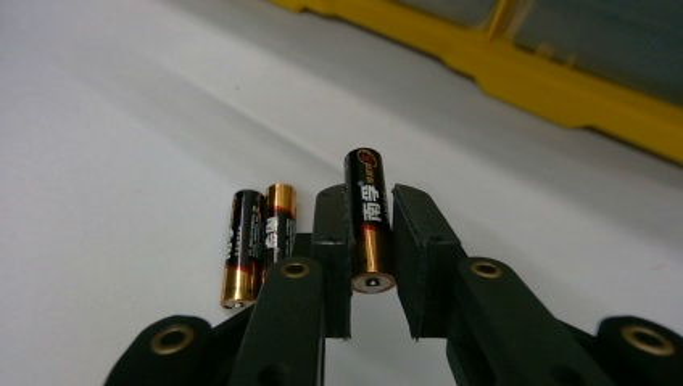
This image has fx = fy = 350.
| the surface at (x=310, y=158) range from camera | 7.0in. |
| the surface at (x=84, y=343) observed depth | 5.2in. |
| depth at the surface at (x=377, y=320) | 5.3in. |
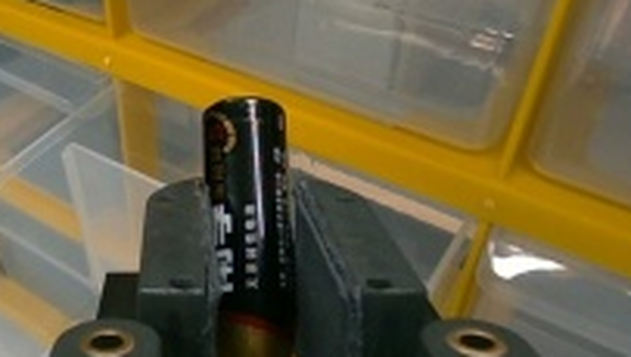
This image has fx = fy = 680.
| the surface at (x=253, y=321) range from camera | 3.5in. |
| the surface at (x=79, y=184) observed depth | 8.1in. |
| depth at the surface at (x=411, y=215) | 7.3in. |
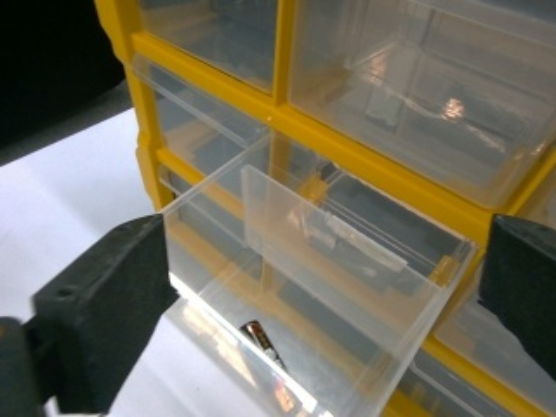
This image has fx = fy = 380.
| the surface at (x=367, y=214) range from camera | 8.2in. |
| the surface at (x=7, y=136) observed depth | 45.0in. |
| depth at the surface at (x=537, y=134) | 5.0in. |
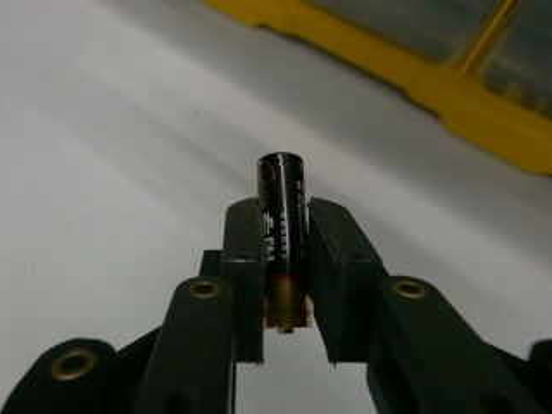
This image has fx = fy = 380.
| the surface at (x=213, y=19) range from camera | 10.1in. |
| the surface at (x=156, y=71) observed depth | 9.0in. |
| depth at the surface at (x=204, y=287) | 2.7in. |
